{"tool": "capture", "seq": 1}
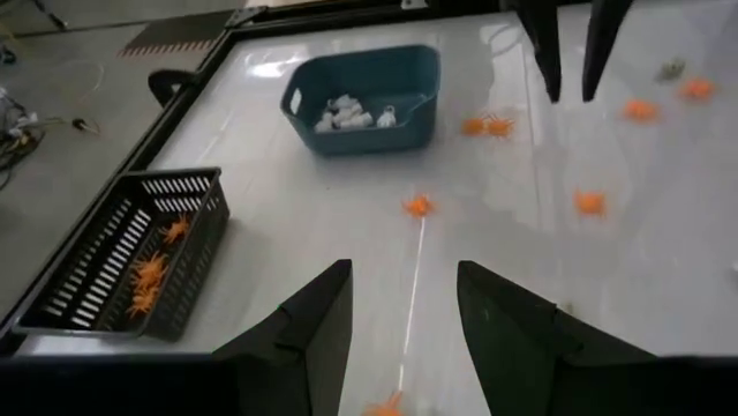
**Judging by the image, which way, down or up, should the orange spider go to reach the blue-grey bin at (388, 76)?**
up

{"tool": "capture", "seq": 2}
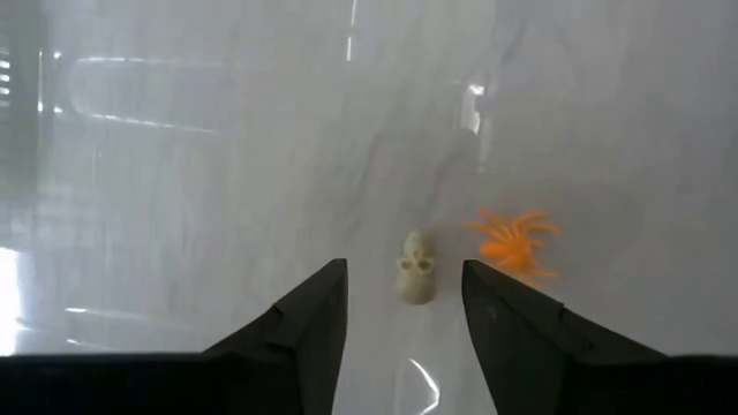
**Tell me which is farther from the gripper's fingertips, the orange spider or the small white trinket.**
orange spider

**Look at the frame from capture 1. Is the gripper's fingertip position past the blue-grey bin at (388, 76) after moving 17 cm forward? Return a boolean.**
False

